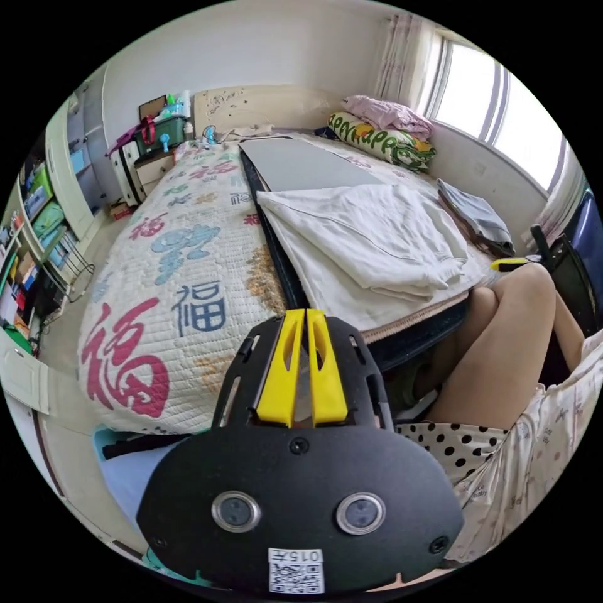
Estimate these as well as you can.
### How far is point (x=362, y=288) from where the picture was taken?
A) 314 mm
B) 103 mm
C) 150 mm
D) 217 mm
A

### Estimate the extra distance from the camera to point (x=220, y=200) compared with point (x=305, y=292).
A) 304 mm
B) 173 mm
B

### Estimate how far from the lens point (x=389, y=294) is.
A) 1109 mm
B) 167 mm
C) 314 mm
D) 591 mm
C

### Distance of point (x=165, y=372) from the lens?
A) 219 mm
B) 104 mm
A

### How much is the distance from point (x=220, y=200) to point (x=362, y=288)?
A) 357 mm
B) 513 mm
B

### Report the point-to-point distance between point (x=389, y=294) and point (x=251, y=229).
A) 347 mm
B) 215 mm
A

### Point (x=283, y=281) from point (x=305, y=292), distance?
A) 90 mm
B) 48 mm
B

